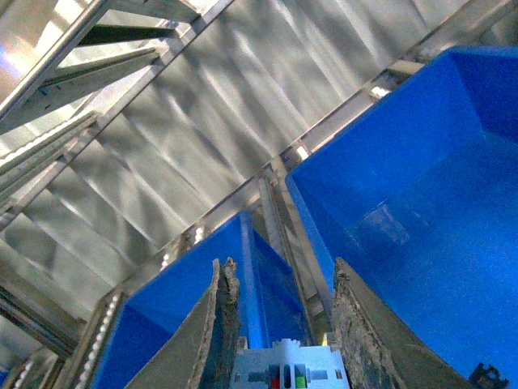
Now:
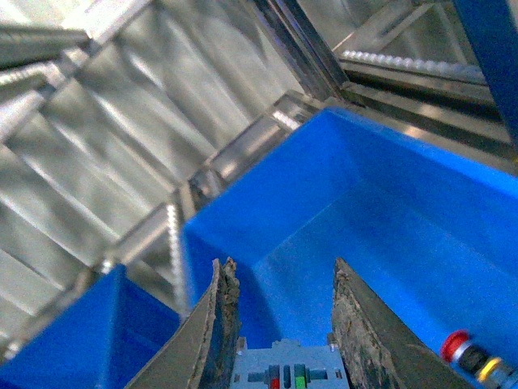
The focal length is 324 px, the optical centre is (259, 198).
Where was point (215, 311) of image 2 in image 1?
on the gripper
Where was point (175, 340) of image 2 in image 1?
on the gripper
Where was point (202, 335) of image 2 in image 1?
on the gripper
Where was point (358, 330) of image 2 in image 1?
on the gripper
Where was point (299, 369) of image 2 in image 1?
moved
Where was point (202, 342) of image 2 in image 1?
on the gripper
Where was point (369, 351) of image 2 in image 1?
on the gripper
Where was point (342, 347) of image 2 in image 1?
on the gripper
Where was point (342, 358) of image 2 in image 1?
on the gripper
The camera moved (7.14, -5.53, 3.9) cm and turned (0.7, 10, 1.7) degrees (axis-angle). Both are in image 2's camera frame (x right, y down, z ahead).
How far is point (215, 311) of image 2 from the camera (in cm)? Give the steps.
Match in image 1: it moves with the camera, so can't triangulate
Depth by eye ≈ 7.6 cm
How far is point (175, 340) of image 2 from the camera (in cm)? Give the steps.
Match in image 1: it moves with the camera, so can't triangulate
Depth by eye ≈ 6.9 cm
